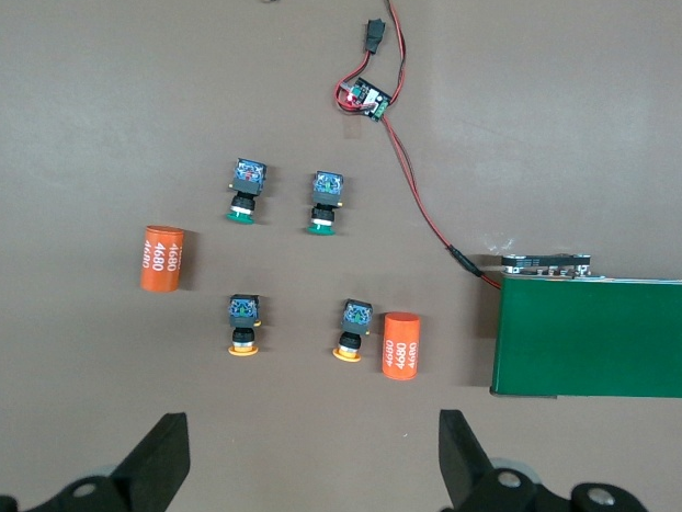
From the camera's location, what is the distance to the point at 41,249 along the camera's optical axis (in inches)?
22.50

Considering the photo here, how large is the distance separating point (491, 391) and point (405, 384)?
0.120 m

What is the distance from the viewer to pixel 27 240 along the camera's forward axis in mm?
569

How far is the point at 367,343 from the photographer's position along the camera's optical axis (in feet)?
1.952

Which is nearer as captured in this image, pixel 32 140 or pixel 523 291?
pixel 523 291

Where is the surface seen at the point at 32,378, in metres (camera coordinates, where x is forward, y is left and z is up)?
(0.599, 0.439, -0.175)

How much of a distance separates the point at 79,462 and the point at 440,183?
65.5 cm

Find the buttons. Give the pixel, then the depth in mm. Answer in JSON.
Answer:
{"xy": [245, 325], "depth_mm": 560}

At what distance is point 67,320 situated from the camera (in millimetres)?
587

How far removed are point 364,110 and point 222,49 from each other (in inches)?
7.63

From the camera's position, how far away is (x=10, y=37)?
1.740 ft

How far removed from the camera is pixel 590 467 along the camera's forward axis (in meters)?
0.622

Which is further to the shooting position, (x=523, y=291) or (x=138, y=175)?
(x=138, y=175)

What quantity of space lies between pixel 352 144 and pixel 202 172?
0.656 ft

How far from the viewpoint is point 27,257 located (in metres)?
0.573

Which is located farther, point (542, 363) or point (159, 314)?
point (159, 314)

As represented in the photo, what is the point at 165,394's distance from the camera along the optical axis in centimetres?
60.4

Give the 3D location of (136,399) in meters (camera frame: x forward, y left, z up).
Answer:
(0.605, 0.293, -0.206)
